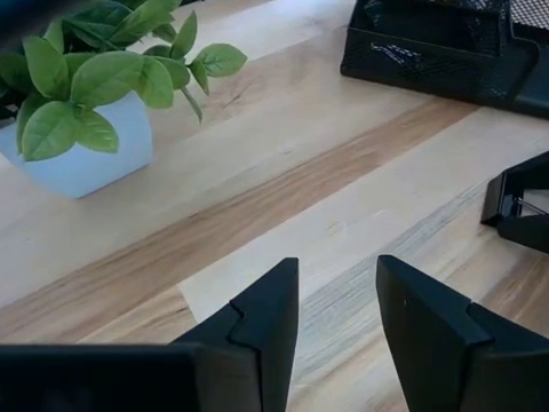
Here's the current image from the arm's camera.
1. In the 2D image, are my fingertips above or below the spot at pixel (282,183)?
below
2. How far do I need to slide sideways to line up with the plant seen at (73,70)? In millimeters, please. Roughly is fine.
left 95
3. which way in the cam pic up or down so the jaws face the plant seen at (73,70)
up
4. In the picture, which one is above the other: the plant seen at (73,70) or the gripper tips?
the plant seen at (73,70)
